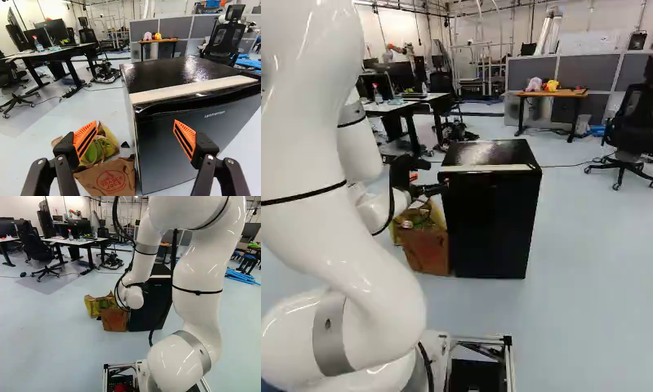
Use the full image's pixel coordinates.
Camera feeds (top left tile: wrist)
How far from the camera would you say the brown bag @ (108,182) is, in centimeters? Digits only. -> 59.1
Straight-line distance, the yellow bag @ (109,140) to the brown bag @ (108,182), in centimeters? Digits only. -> 27.2
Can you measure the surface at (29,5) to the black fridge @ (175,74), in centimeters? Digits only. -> 740.3
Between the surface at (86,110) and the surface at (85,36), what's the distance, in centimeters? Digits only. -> 159.2
